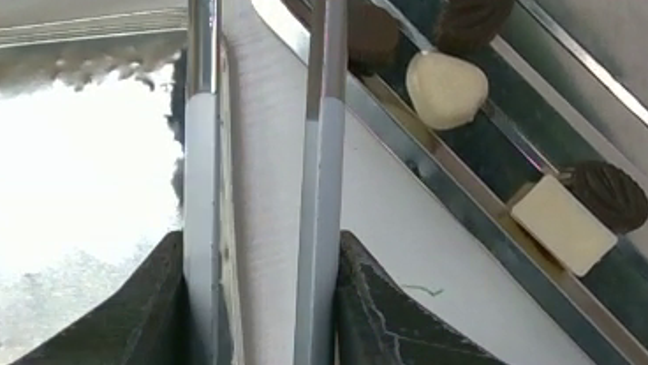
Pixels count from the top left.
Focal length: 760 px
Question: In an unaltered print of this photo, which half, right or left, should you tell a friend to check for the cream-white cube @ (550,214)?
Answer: Right.

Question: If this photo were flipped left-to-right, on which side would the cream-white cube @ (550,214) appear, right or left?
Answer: Left.

